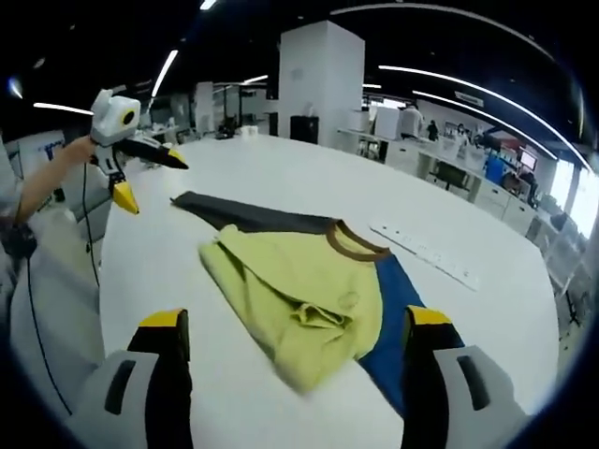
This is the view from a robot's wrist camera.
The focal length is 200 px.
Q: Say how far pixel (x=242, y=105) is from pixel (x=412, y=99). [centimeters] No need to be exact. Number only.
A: 533
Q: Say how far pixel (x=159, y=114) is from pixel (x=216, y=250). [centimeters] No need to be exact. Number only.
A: 629
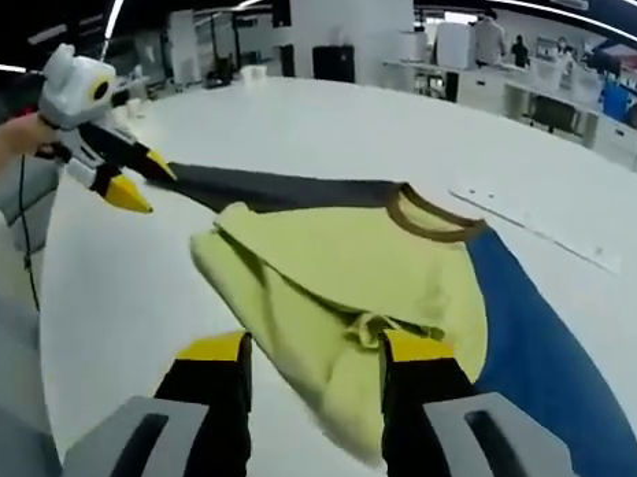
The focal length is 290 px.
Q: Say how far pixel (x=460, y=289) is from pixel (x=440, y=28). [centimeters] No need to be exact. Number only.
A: 237
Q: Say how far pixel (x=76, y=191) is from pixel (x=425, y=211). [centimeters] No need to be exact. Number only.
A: 72
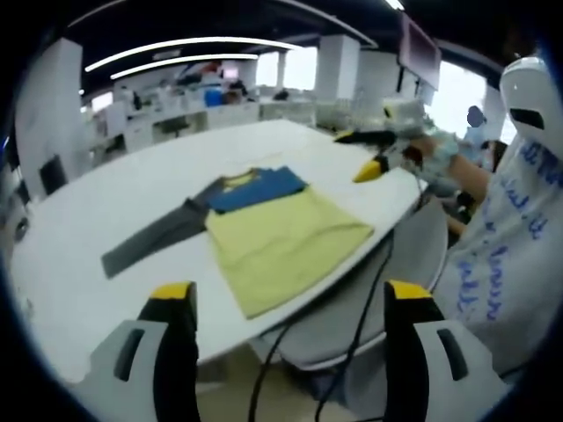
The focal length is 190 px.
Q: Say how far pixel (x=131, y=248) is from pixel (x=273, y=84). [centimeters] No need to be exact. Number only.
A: 634
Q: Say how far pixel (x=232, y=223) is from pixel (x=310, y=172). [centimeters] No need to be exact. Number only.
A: 37
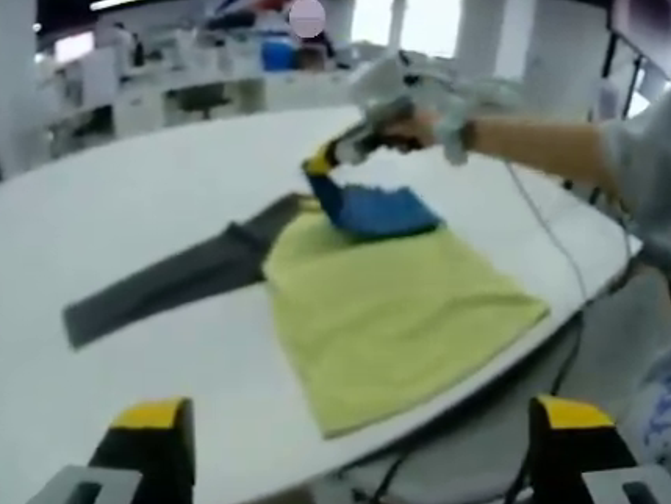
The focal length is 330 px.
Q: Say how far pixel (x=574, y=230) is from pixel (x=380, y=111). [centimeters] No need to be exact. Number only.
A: 57
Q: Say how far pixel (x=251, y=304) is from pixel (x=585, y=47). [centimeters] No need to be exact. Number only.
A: 518
